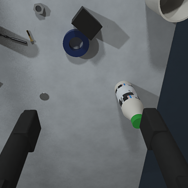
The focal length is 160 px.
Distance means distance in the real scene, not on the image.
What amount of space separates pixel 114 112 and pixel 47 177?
409 millimetres

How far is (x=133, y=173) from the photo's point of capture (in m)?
0.699

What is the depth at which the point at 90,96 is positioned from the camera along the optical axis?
0.469m

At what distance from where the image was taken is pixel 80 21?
12.20 inches

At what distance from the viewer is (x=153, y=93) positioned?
0.483 metres

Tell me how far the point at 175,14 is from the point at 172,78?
1351 mm

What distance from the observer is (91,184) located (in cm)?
71.6

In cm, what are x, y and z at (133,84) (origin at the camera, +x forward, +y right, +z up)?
(45.9, 11.2, 2.8)

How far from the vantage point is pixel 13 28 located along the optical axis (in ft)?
1.162

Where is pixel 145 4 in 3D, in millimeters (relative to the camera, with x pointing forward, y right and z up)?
(353, 112, 194)

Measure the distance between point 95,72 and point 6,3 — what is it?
9.68 inches

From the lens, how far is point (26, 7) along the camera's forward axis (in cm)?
33.5

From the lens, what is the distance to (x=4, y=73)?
0.408 meters

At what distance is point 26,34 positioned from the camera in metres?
0.364

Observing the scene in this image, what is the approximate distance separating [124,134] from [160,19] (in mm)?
366

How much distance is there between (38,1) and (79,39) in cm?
11.2

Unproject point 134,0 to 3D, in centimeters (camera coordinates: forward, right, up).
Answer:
(34.7, 8.5, 19.9)
